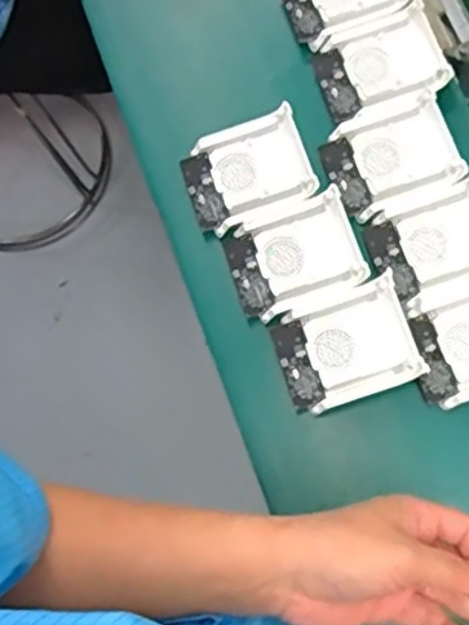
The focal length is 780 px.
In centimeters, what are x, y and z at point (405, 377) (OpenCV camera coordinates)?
(14.1, 5.4, 63.3)

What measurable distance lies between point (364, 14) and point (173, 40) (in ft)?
0.63

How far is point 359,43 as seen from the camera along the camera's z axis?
723 mm

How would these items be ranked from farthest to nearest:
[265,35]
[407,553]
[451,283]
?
[265,35] > [451,283] > [407,553]

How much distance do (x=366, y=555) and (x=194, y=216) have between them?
0.40m

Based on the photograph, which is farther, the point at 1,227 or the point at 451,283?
the point at 1,227

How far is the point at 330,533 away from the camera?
0.41 meters

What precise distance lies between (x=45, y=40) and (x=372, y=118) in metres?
0.58

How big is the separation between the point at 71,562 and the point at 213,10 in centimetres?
57.6

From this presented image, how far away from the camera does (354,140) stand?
69.9 centimetres

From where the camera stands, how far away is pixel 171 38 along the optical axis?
779mm

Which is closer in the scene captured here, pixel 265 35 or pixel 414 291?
pixel 414 291

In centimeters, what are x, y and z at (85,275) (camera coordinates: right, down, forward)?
(-29.3, -7.4, 157.6)

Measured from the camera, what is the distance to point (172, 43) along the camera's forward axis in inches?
30.65

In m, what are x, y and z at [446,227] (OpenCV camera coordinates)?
(0.184, -0.073, 0.662)

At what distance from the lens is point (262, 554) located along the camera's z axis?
407 millimetres

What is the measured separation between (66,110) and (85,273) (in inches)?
12.76

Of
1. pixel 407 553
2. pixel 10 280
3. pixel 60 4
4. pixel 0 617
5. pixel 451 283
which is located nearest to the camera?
pixel 0 617

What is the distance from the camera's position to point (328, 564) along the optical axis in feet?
1.29

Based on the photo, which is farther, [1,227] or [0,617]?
[1,227]

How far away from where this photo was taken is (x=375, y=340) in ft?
2.11

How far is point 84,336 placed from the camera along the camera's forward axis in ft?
5.28

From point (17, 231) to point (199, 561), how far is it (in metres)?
1.46
